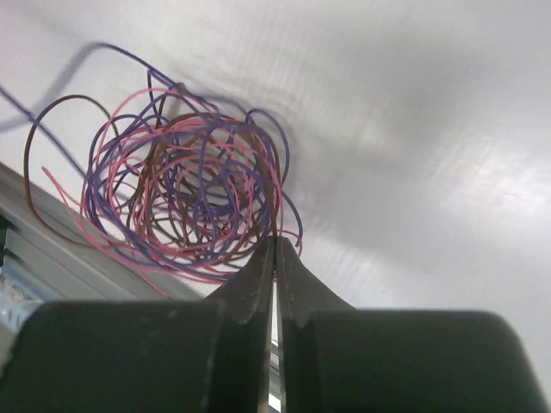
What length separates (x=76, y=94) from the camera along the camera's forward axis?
237 millimetres

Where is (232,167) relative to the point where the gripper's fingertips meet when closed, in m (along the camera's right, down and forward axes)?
(-0.024, -0.039, 0.038)

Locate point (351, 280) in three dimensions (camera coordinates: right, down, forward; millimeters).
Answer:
(43, 43, 193)

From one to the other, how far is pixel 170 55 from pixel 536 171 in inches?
8.08

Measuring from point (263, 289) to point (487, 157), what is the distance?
12.9cm

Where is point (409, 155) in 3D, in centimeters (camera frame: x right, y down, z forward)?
(6.6, -2.5, 16.8)

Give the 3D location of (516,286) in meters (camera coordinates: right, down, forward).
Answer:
(0.117, 0.039, 0.162)

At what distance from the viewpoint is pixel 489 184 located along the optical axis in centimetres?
15.7

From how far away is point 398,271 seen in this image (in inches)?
7.16

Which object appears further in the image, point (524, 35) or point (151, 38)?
point (151, 38)

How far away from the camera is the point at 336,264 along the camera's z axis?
0.194m

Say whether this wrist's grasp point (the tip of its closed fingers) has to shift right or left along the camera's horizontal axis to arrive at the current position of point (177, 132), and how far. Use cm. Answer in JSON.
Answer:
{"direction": "left", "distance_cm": 5.6}

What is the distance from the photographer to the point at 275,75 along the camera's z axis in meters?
0.184

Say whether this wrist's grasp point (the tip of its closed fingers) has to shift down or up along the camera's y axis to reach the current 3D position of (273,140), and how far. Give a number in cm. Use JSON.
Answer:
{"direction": "up", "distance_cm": 5.5}

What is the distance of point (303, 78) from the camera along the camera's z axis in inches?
7.04

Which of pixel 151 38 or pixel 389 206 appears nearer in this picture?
pixel 389 206

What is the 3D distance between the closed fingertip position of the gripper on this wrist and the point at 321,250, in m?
0.054

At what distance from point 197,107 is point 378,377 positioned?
20.0cm

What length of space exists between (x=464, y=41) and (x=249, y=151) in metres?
0.116

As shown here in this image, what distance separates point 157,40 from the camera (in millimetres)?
206

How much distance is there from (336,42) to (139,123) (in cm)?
12.9

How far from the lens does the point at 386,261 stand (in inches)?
7.20

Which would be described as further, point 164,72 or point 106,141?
point 106,141

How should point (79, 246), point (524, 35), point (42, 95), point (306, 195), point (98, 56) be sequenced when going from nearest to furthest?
point (524, 35) → point (306, 195) → point (98, 56) → point (42, 95) → point (79, 246)

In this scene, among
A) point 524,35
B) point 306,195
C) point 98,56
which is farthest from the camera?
point 98,56

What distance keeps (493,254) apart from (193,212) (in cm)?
16.0

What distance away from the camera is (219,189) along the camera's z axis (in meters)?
0.203
